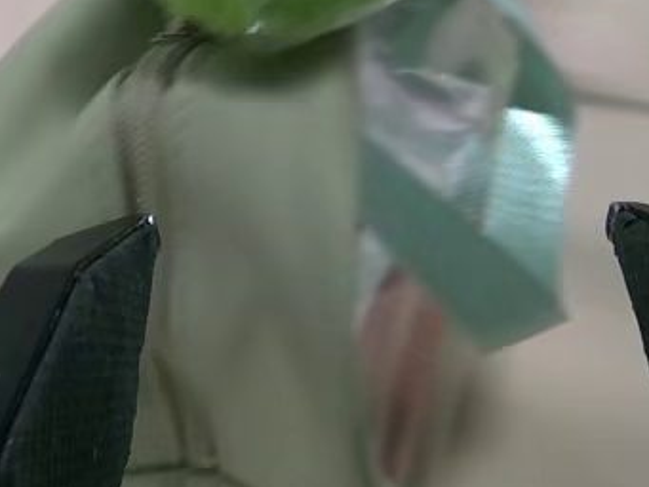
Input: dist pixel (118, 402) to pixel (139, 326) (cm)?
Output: 1.6 cm
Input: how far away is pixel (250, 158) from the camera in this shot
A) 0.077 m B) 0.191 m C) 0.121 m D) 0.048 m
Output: C
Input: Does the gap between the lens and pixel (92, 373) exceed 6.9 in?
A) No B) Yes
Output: A
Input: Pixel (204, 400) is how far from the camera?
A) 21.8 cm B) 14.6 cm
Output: B
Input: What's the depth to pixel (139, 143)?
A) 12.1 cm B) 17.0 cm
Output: A
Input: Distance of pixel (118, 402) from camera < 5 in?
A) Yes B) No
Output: A
